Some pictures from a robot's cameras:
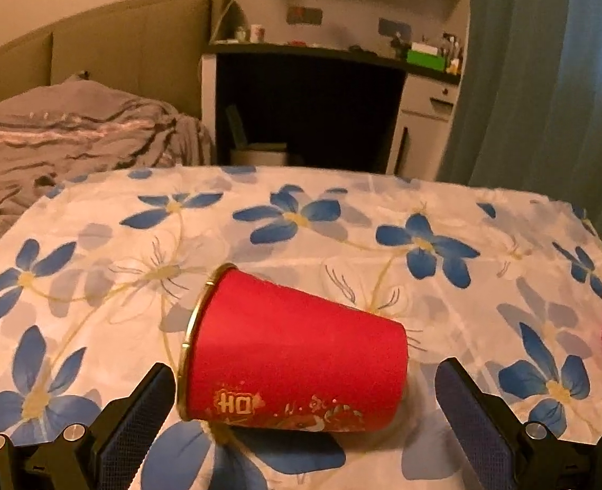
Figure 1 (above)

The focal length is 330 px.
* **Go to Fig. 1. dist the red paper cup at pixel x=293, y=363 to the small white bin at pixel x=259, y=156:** 52 inches
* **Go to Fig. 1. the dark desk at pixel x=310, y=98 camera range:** 49 inches
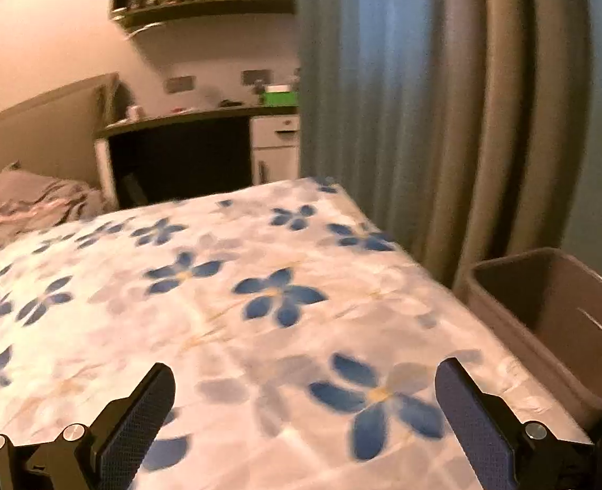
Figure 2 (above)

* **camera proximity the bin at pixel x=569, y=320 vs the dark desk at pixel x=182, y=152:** the bin
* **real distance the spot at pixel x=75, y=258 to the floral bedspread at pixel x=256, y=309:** 14 inches
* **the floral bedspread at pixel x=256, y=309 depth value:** 13 inches
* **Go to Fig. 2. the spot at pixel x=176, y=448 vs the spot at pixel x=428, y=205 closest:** the spot at pixel x=176, y=448
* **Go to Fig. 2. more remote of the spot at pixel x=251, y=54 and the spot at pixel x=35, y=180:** the spot at pixel x=251, y=54
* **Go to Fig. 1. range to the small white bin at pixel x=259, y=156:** 53 inches
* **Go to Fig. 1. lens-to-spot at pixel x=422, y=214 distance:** 13 inches
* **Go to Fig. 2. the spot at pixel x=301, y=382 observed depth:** 10 inches
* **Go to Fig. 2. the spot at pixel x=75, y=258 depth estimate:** 17 inches
